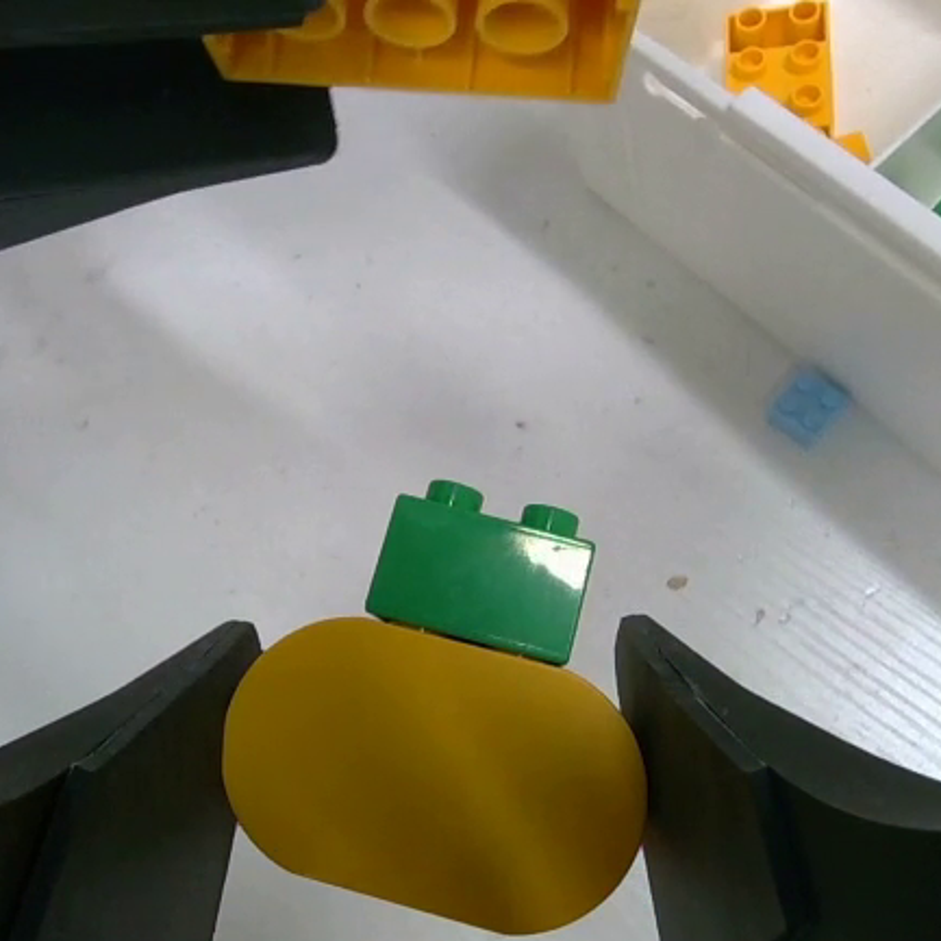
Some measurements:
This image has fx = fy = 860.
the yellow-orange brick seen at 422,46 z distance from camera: 118 millimeters.
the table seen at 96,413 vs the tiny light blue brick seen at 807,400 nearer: The tiny light blue brick.
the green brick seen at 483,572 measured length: 31 millimeters.
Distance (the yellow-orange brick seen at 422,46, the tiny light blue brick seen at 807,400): 168 millimeters.
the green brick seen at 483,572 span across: 19 millimeters.
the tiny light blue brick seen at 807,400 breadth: 18 millimeters.
